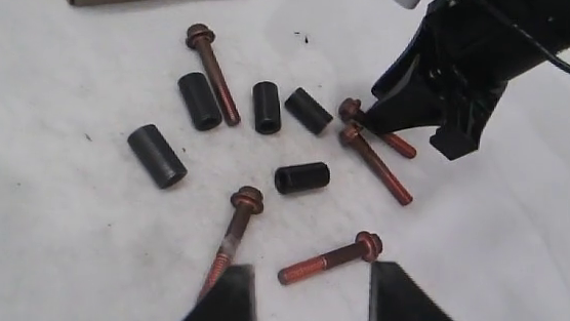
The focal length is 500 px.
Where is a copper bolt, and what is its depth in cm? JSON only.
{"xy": [199, 34], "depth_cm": 33.3}
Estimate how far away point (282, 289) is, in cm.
28.4
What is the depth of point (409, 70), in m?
0.32
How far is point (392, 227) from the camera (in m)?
0.35
